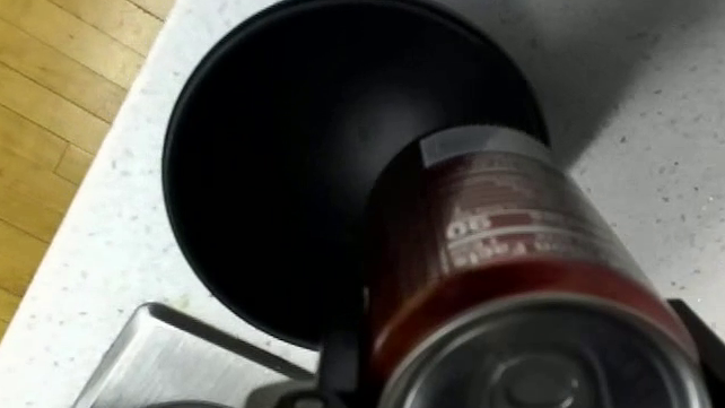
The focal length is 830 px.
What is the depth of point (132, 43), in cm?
112.5
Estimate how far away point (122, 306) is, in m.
0.345
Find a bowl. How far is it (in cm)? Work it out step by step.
Pixel: (302, 133)
Edges: (189, 263), (463, 19)
Apparent size = sqrt((463 - 189)^2 + (263 - 19)^2) = 367 px
True size: about 11.4 cm
Depth = focal length * true size / apparent size = 830 * 11.4 / 367 = 25.8 cm
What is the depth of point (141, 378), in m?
0.359
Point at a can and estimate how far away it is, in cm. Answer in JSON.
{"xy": [509, 214], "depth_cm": 15.2}
